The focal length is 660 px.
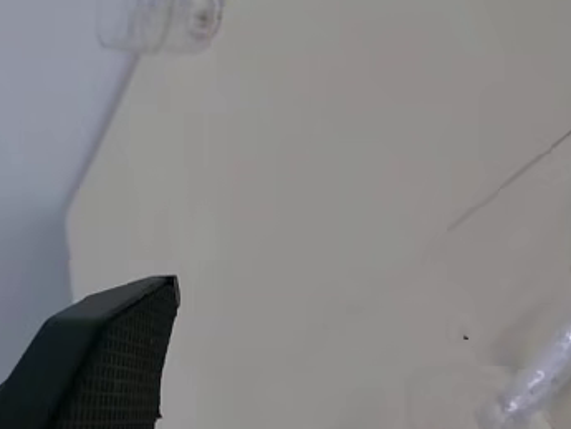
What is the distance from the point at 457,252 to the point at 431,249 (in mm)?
18

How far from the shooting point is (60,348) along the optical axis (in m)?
0.072

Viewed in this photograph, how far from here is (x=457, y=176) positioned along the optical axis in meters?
0.305

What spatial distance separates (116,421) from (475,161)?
0.249 metres

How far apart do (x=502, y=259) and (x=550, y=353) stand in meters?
0.047

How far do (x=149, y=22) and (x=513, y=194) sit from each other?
0.347m

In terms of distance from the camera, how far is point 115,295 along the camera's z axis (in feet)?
0.293

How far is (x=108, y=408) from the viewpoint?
0.242 feet

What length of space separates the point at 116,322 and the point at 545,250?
21.8 cm

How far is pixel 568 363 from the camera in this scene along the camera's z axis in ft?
0.790

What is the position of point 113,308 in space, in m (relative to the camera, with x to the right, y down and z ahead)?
(-0.021, 0.012, 0.080)

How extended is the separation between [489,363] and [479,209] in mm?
69

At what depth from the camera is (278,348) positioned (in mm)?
424

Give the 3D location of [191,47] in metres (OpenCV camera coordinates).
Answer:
(-0.077, -0.139, 0.553)

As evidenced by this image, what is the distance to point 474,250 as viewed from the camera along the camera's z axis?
29.1 cm

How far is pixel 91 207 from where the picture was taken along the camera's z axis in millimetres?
819

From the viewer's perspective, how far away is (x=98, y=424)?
71 millimetres

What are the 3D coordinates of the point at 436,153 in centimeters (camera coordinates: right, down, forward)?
(7.6, -3.0, 31.8)
